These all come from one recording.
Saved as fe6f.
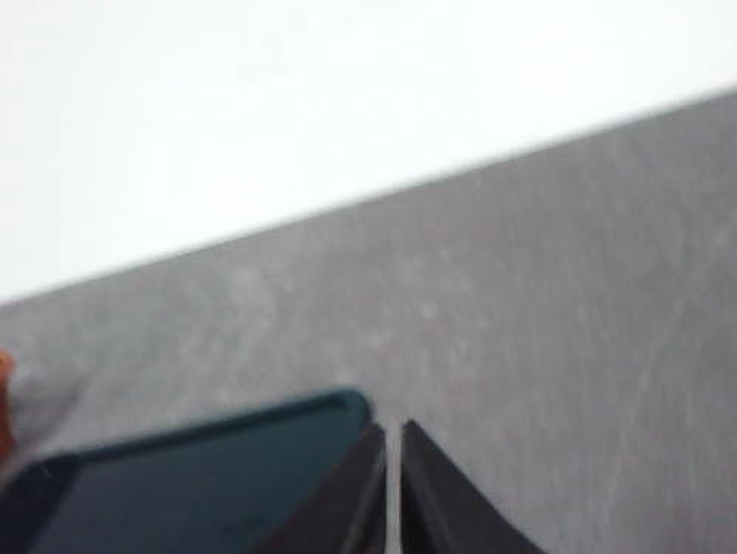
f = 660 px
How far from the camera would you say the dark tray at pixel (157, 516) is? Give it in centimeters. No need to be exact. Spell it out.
Forty centimetres
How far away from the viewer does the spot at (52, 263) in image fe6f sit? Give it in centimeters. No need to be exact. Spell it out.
Eighty-one centimetres
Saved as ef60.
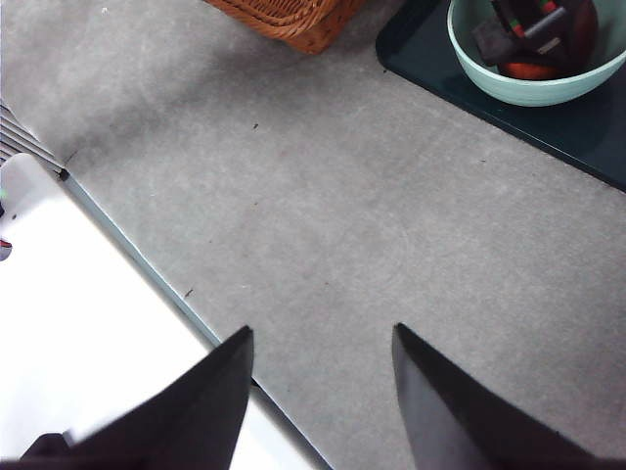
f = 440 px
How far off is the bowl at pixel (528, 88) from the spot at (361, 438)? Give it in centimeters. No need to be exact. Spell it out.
Twenty-four centimetres
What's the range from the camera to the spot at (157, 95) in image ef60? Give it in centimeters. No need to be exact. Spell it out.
Forty-five centimetres
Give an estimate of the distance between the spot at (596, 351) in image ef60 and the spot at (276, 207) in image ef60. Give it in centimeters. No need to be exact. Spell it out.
Twenty-four centimetres
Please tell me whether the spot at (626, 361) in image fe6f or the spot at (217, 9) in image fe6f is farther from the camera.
The spot at (217, 9) in image fe6f
